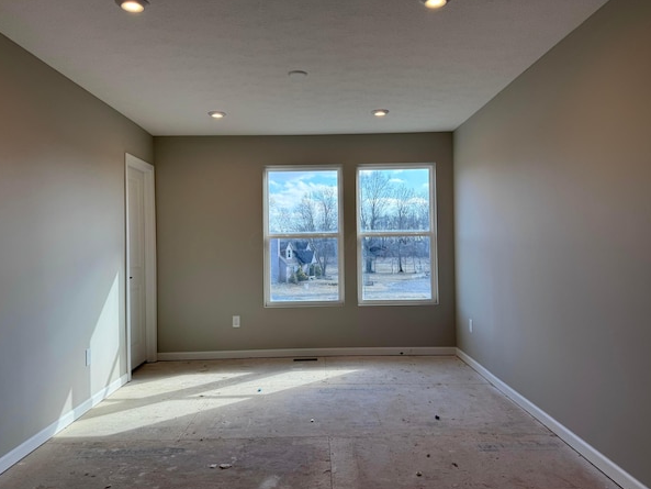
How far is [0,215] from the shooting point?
2.34 meters

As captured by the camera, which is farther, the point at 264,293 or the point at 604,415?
the point at 264,293

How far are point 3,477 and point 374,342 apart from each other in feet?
11.0

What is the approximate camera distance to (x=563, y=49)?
8.45 ft

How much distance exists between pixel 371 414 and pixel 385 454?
0.55 m

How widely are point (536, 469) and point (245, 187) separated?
3605mm

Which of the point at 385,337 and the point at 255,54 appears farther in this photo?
the point at 385,337

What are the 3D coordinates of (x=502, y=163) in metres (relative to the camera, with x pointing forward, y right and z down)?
(3.48, 1.45, -0.67)

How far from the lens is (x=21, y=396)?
8.17 ft

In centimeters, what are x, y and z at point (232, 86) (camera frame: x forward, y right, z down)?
(317, -71, -120)

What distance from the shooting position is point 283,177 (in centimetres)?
473

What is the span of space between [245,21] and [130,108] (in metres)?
1.90

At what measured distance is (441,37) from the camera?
8.17 feet

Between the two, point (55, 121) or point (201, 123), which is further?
point (201, 123)

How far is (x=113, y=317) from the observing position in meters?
3.64

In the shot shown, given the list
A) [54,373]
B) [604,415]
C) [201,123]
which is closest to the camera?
[604,415]

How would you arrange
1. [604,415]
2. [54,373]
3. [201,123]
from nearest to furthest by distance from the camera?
[604,415], [54,373], [201,123]

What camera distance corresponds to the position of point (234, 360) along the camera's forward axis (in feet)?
15.0

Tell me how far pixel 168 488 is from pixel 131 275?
2.48 meters

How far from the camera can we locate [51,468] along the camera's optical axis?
7.88 feet

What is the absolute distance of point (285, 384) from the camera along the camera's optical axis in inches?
149

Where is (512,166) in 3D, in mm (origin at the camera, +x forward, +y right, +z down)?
(3304, 1455, -609)

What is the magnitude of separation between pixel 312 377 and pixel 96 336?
1888 millimetres
